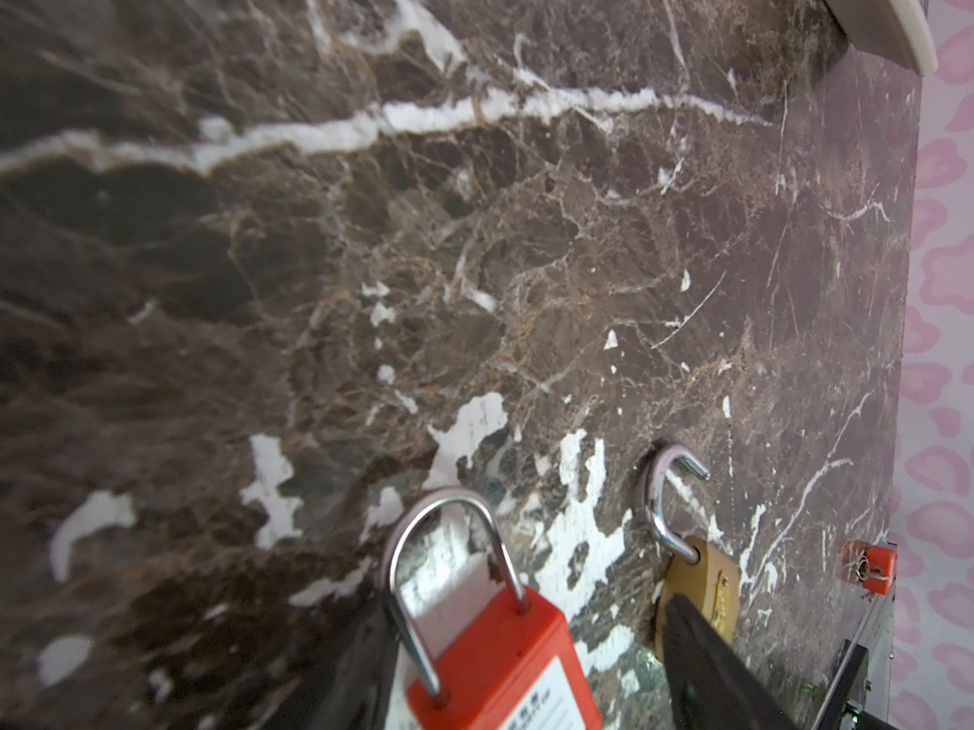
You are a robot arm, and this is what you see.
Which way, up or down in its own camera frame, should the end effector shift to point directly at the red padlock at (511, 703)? It has to go down to point at the red padlock at (511, 703).
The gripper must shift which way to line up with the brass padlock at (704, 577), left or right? Right.
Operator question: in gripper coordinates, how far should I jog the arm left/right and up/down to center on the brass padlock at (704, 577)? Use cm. In gripper coordinates, pointing the fingers straight at the brass padlock at (704, 577) calls for a shift of 7.3 centimeters to the right and 5.6 centimeters down.
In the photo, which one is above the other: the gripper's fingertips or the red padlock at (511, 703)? In the photo, the gripper's fingertips are above the red padlock at (511, 703).
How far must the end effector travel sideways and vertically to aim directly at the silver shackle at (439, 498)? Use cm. 2.0 centimeters to the left and 1.6 centimeters up.
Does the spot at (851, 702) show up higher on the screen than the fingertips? No.
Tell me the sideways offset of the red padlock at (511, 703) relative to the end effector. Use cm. 0.3 centimeters to the left to line up with the red padlock at (511, 703).
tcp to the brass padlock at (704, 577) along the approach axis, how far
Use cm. It's 5.6 centimeters.
